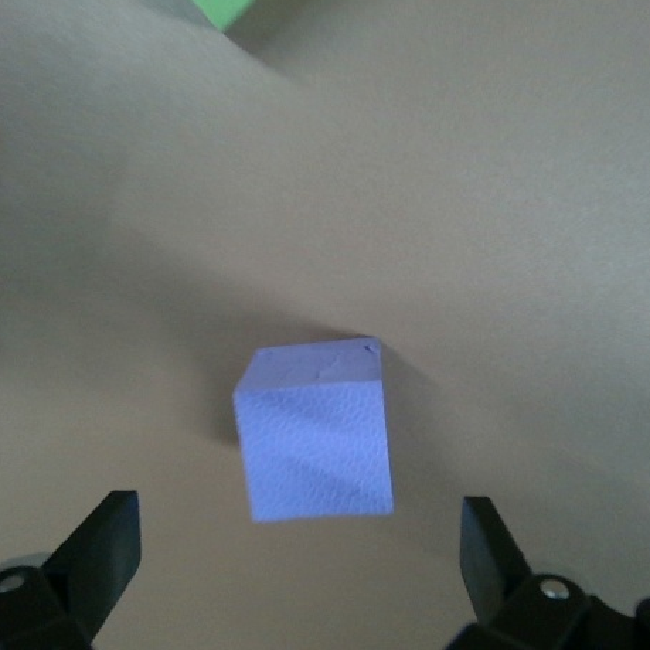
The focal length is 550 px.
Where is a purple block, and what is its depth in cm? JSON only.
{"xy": [315, 429], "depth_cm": 21.3}
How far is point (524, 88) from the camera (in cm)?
24.1
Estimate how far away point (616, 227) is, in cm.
25.4
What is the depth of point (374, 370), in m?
0.220
